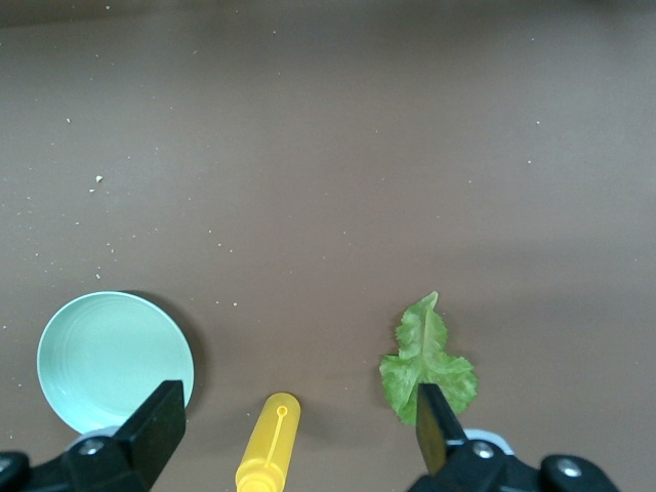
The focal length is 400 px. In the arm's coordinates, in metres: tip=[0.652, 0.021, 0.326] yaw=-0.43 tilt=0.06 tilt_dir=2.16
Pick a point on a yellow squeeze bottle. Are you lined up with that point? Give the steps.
Yellow squeeze bottle: pixel (262, 468)
Spot straight below the gripper: (332, 273)
Offset right in the image ≈ -0.061 m
Offset up in the image ≈ -0.163 m
Image right, in the arm's axes = (cos(yaw), sin(yaw)) = (cos(-0.43), sin(-0.43)) = (0.909, -0.417)
Image up, in the arm's axes = (-sin(yaw), cos(yaw)) = (0.417, 0.909)
Move = offset right × image right + offset up × image up = -0.061 × (0.909, -0.417) + (-0.163) × (0.417, 0.909) = (-0.123, -0.123) m
New position = tip + move = (0.652, 0.021) + (-0.123, -0.123) = (0.529, -0.102) m
Length of the move = √((-0.123)² + (-0.123)²) = 0.174 m
Lined up (within 0.02 m)? 0.174 ≥ 0.02, so no
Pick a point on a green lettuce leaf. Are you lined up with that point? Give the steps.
Green lettuce leaf: pixel (422, 361)
Spot straight below the gripper: (332, 273)
Offset right in the image ≈ 0.110 m
Offset up in the image ≈ -0.108 m
Image right, in the arm's axes = (cos(yaw), sin(yaw)) = (cos(-0.43), sin(-0.43)) = (0.909, -0.417)
Image up, in the arm's axes = (-sin(yaw), cos(yaw)) = (0.417, 0.909)
Move = offset right × image right + offset up × image up = 0.110 × (0.909, -0.417) + (-0.108) × (0.417, 0.909) = (0.055, -0.144) m
New position = tip + move = (0.652, 0.021) + (0.055, -0.144) = (0.707, -0.123) m
Length of the move = √(0.055² + (-0.144)²) = 0.154 m
Lined up (within 0.02 m)? 0.154 ≥ 0.02, so no
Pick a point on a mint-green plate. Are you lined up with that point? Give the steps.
Mint-green plate: pixel (110, 345)
Spot straight below the gripper: (332, 273)
Offset right in the image ≈ -0.285 m
Offset up in the image ≈ -0.092 m
Image right, in the arm's axes = (cos(yaw), sin(yaw)) = (cos(-0.43), sin(-0.43)) = (0.909, -0.417)
Image up, in the arm's axes = (-sin(yaw), cos(yaw)) = (0.417, 0.909)
Move = offset right × image right + offset up × image up = -0.285 × (0.909, -0.417) + (-0.092) × (0.417, 0.909) = (-0.297, 0.035) m
New position = tip + move = (0.652, 0.021) + (-0.297, 0.035) = (0.355, 0.056) m
Length of the move = √((-0.297)² + 0.035²) = 0.299 m
Lined up (within 0.02 m)? 0.299 ≥ 0.02, so no
